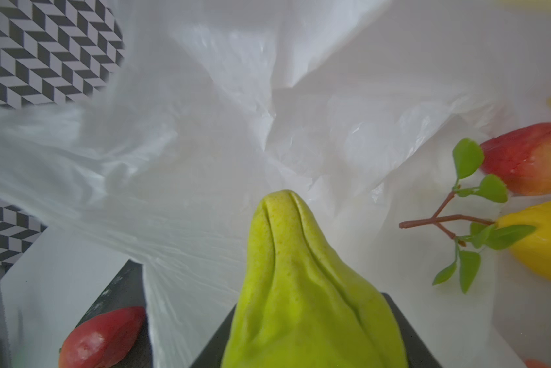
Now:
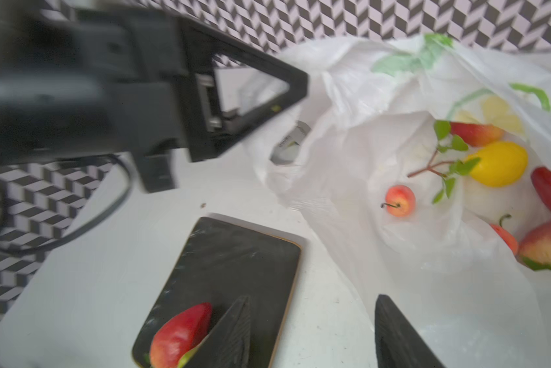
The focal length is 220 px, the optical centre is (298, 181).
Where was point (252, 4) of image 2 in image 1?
out of view
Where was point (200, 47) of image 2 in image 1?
moved
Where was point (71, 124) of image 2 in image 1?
moved
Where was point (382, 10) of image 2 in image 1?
out of view
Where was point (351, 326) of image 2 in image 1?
out of view
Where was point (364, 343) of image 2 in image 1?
out of view
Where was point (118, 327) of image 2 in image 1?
[70, 297]
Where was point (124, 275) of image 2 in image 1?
[93, 244]
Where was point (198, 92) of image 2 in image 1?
moved
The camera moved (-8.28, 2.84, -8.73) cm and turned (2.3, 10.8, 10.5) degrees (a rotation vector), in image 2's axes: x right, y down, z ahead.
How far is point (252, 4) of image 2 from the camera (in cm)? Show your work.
Match in image 1: out of view, so can't triangulate
Estimated depth ≈ 46.6 cm
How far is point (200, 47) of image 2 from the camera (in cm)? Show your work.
Match in image 1: it moved, so can't triangulate
Estimated depth ≈ 10.8 cm
